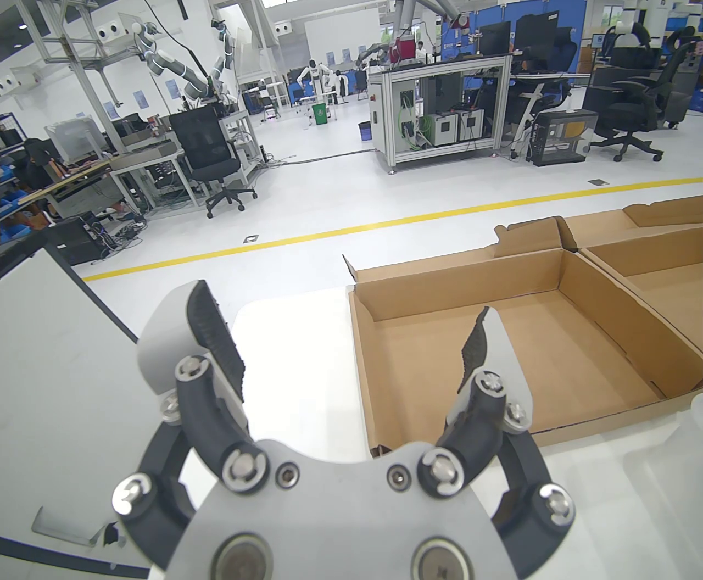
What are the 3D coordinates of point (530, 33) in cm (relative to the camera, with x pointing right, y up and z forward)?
(183.1, 253.0, 227.8)

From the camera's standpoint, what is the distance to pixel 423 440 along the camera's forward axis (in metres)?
0.266

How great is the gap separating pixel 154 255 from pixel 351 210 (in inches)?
78.50

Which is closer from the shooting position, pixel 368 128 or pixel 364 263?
pixel 364 263

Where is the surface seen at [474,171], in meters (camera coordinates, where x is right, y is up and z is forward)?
(1.362, 1.251, 2.638)

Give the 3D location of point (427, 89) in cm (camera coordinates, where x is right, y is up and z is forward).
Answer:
(95.9, 228.7, 284.0)

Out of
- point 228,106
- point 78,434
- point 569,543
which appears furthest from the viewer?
point 228,106

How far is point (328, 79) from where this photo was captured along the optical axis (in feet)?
18.913

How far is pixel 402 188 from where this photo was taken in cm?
261.2

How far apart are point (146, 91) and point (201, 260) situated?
12.441ft

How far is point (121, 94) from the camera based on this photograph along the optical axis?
3.864m

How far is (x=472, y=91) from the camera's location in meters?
3.119

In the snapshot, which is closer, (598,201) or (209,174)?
(598,201)

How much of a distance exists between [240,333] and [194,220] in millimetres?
3126

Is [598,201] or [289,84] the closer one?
[598,201]

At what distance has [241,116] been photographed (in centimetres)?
359.9

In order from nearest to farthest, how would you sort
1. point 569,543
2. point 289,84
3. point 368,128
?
point 569,543, point 368,128, point 289,84

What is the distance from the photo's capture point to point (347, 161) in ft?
11.762

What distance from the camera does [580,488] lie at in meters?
0.210

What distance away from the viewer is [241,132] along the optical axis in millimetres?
3802

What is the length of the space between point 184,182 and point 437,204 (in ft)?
9.786

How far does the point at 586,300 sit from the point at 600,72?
3627 millimetres

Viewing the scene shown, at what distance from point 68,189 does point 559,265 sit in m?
4.284
